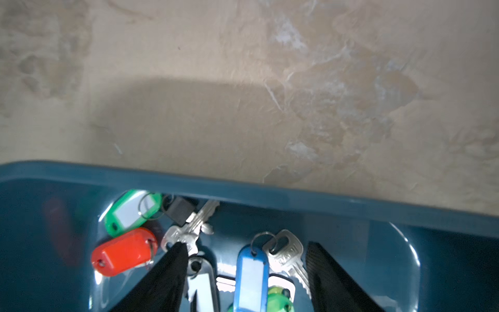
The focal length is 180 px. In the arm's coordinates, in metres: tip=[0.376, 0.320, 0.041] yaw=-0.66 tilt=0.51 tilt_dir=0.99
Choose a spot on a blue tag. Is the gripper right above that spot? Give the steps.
Blue tag: at (252, 271)
Going straight down, the gripper lands at: (248, 235)
Gap right in the image ≈ 0.003 m
Gap up in the image ≈ -0.020 m
Image right, in the arm's axes = (cos(yaw), sin(yaw)) = (cos(-0.66), sin(-0.66)) = (0.790, -0.613)
Image up, in the arm's axes = (-sin(yaw), cos(yaw)) = (0.613, 0.790)
Move = gap right × image right + gap up × image up = 0.003 × (0.790, -0.613) + (-0.020) × (0.613, 0.790) = (-0.010, -0.018) m
Goal = tip + move = (0.376, 0.320) + (-0.010, -0.018) = (0.366, 0.302) m
Distance to move = √((-0.010)² + (-0.018)²) = 0.021 m
Lined up (within 0.02 m)? 0.021 ≥ 0.02, so no
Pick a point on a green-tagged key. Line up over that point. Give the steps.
Green-tagged key: at (123, 218)
Going straight down, the gripper lands at: (248, 235)
Gap right in the image ≈ -0.085 m
Gap up in the image ≈ 0.010 m
Image right, in the arm's axes = (cos(yaw), sin(yaw)) = (cos(-0.66), sin(-0.66)) = (0.790, -0.613)
Image up, in the arm's axes = (-sin(yaw), cos(yaw)) = (0.613, 0.790)
Move = gap right × image right + gap up × image up = -0.085 × (0.790, -0.613) + 0.010 × (0.613, 0.790) = (-0.061, 0.060) m
Goal = tip + move = (0.376, 0.320) + (-0.061, 0.060) = (0.315, 0.380) m
Distance to move = √((-0.061)² + 0.060²) = 0.086 m
Lined up already (within 0.02 m)? 0.086 ≥ 0.02, so no
